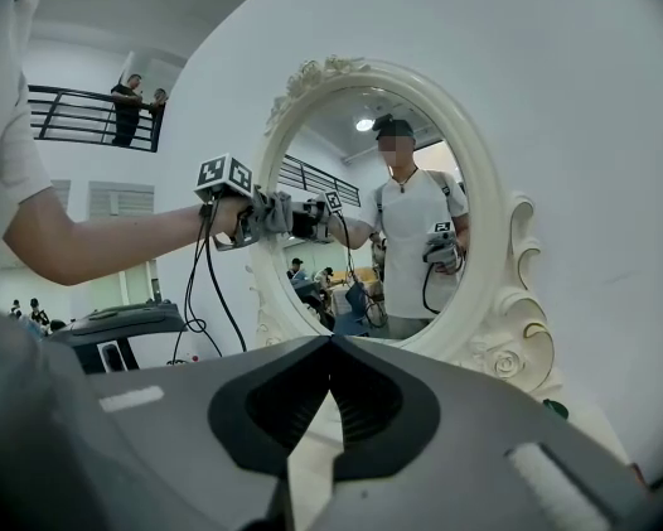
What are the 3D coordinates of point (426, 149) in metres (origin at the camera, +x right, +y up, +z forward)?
(0.169, 0.202, 0.278)

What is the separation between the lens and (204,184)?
25.8cm

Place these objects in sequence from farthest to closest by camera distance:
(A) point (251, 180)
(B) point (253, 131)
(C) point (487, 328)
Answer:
(B) point (253, 131) → (A) point (251, 180) → (C) point (487, 328)

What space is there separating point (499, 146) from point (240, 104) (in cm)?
74.9

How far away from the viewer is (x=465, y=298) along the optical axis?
24.8cm

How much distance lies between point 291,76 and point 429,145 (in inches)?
14.07

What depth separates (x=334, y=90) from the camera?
0.320 metres

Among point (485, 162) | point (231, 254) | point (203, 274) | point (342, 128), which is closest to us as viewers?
point (485, 162)

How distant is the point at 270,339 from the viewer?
49.7 centimetres

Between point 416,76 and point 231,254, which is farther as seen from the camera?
point 231,254

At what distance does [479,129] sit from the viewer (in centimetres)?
19.1

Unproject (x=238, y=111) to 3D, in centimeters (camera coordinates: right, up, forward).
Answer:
(-32.3, 52.1, 49.5)

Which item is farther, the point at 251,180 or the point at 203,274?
the point at 203,274

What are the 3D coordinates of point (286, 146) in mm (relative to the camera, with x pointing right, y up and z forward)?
(-120, 313, 442)

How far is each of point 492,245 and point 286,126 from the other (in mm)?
500

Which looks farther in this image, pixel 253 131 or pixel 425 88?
pixel 253 131

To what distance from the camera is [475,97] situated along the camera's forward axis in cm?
18.3

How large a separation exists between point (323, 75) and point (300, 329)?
58.0 centimetres

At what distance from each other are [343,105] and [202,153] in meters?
0.690

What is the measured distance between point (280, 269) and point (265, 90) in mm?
540

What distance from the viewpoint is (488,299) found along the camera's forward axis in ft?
0.733

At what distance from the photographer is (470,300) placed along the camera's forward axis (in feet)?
0.793

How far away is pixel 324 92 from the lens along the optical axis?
331mm
